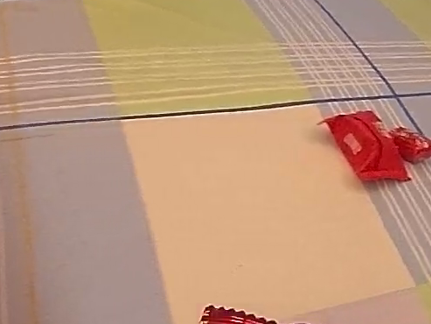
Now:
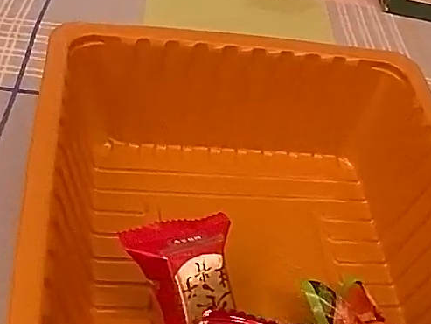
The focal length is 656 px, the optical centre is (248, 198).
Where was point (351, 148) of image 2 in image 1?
out of view
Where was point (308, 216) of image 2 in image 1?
out of view
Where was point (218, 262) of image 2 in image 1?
out of view
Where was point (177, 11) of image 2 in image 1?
out of view
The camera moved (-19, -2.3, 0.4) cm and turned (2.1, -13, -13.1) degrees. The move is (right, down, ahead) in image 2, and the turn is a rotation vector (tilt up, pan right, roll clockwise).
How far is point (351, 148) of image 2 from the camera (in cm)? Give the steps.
Match in image 1: out of view, so can't triangulate
Depth: about 39.8 cm
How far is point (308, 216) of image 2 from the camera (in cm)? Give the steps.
Match in image 1: out of view, so can't triangulate
Depth: about 36.5 cm
